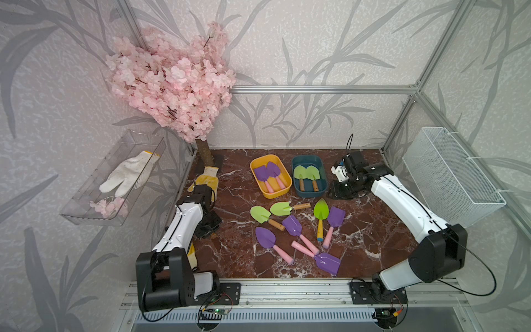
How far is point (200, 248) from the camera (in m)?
0.863
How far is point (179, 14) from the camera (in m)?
0.753
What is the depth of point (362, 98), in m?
1.032
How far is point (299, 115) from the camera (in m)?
1.108
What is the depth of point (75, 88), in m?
0.574
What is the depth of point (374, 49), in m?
0.855
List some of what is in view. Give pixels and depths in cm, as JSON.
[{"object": "green trowel yellow handle", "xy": [320, 210], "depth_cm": 97.1}, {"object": "white cotton glove", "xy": [135, 171], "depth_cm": 70.8}, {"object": "aluminium front rail", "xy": [257, 295], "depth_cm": 76.0}, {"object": "pink blossom sprig on shelf", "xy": [108, 207], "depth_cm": 60.3}, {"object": "white wire mesh basket", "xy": [455, 188], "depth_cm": 63.7}, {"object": "pink cherry blossom tree", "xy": [186, 84], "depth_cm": 68.6}]
